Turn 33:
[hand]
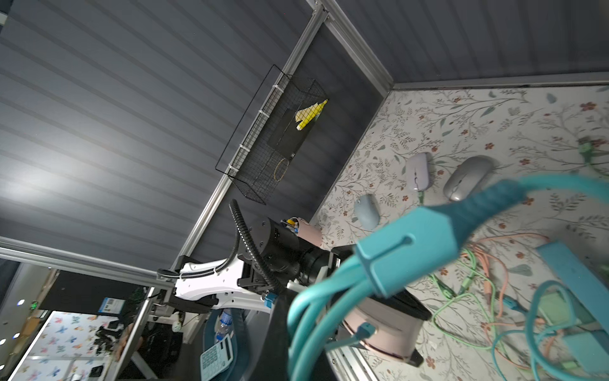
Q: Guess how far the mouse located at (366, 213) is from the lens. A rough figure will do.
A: The camera sees the mouse located at (366, 213) at a depth of 650mm.
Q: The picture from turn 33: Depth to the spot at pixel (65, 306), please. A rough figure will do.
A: The z-distance from the camera to the spot at pixel (65, 306) is 713mm.
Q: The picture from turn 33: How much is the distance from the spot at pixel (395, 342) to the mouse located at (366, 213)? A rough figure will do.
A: Going straight from the spot at pixel (395, 342) to the mouse located at (366, 213) covers 473mm.
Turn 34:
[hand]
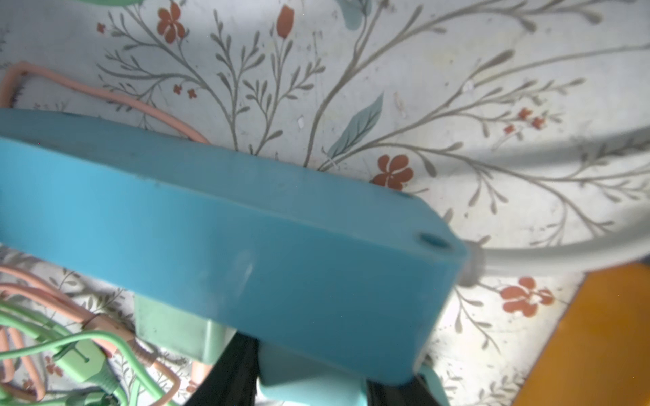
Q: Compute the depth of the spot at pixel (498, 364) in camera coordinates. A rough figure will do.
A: In this image, the depth of the spot at pixel (498, 364) is roughly 106mm.
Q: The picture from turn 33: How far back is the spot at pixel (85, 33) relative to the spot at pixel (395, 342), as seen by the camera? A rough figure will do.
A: The front-to-back separation from the spot at pixel (395, 342) back to the spot at pixel (85, 33) is 294mm.
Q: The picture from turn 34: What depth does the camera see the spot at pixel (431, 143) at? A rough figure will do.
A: The spot at pixel (431, 143) sits 89mm from the camera.
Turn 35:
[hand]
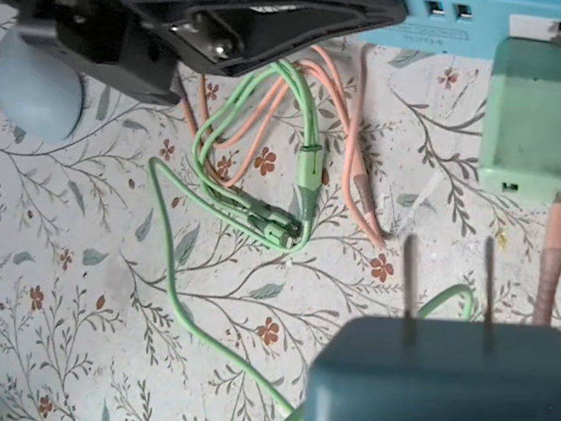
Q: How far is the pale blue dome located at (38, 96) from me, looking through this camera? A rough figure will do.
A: Seen from the camera, the pale blue dome located at (38, 96) lies at a depth of 505mm.
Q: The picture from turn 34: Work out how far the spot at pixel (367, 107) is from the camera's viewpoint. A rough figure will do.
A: The range from the camera to the spot at pixel (367, 107) is 89mm.
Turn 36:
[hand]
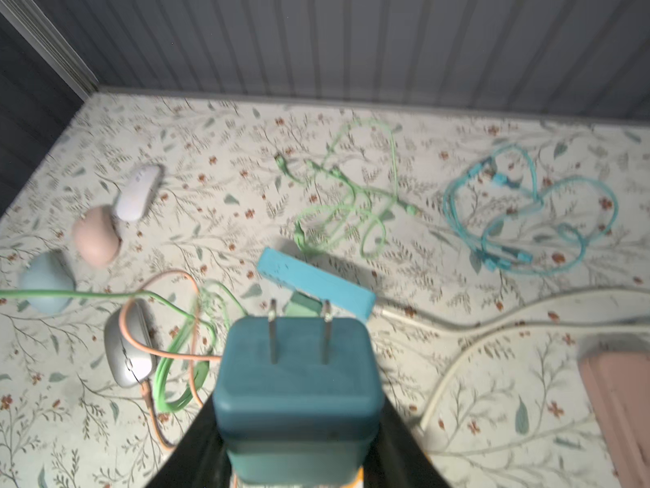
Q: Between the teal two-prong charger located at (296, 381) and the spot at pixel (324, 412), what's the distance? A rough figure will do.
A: The direct distance between the teal two-prong charger located at (296, 381) and the spot at pixel (324, 412) works out to 9mm.
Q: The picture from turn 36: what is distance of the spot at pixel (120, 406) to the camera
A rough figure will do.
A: Measured from the camera, the spot at pixel (120, 406) is 343mm away.
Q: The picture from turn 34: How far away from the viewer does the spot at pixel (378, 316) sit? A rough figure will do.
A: From the lens, the spot at pixel (378, 316) is about 55mm away.
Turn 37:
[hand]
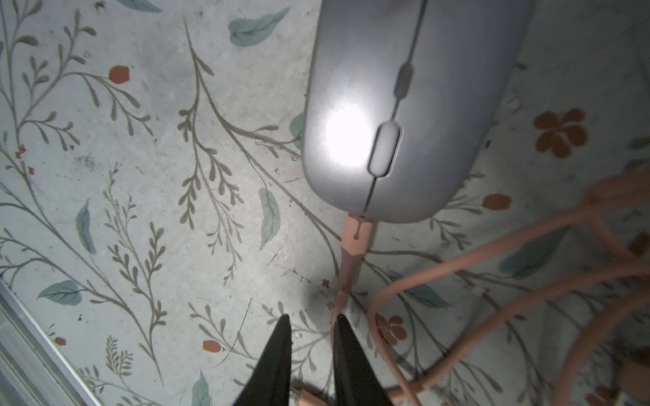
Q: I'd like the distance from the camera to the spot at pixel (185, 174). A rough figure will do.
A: The distance between the lens and the spot at pixel (185, 174) is 107mm.
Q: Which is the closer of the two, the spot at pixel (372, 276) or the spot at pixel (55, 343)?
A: Between the spot at pixel (55, 343) and the spot at pixel (372, 276), the nearer to the camera turns out to be the spot at pixel (372, 276).
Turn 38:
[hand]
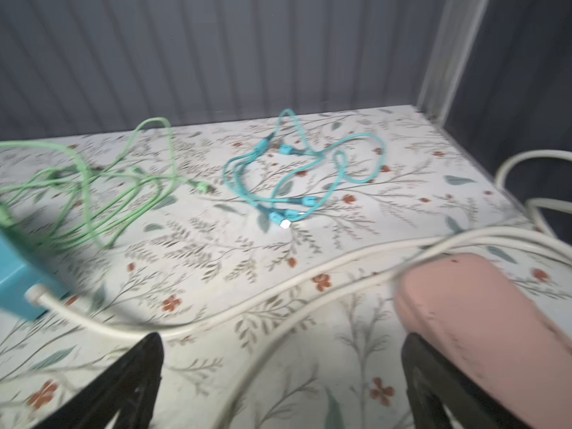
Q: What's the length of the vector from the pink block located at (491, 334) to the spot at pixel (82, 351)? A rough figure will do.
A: From the pink block located at (491, 334) to the spot at pixel (82, 351) it is 276mm.
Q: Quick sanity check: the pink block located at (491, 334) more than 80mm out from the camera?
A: yes
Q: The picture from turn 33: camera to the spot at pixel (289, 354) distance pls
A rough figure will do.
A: The depth at the spot at pixel (289, 354) is 64mm.
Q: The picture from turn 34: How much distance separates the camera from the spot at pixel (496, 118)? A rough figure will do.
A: The image puts the spot at pixel (496, 118) at a depth of 84mm.
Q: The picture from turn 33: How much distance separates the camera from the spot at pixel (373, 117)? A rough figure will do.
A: The z-distance from the camera to the spot at pixel (373, 117) is 865mm.
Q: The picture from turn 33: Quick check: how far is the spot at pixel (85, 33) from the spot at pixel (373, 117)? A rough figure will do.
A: From the spot at pixel (85, 33) to the spot at pixel (373, 117) it is 890mm.
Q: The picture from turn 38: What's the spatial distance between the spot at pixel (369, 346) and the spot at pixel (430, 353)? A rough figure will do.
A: The spot at pixel (430, 353) lies at a distance from the spot at pixel (369, 346) of about 102mm.
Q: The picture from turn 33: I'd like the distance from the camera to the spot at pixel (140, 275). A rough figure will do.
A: The spot at pixel (140, 275) lies at roughly 711mm from the camera.
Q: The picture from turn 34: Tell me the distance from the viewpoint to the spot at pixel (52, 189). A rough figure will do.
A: The spot at pixel (52, 189) is at a depth of 65mm.
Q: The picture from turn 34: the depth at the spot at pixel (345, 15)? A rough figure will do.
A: The spot at pixel (345, 15) lies at roughly 83mm from the camera.
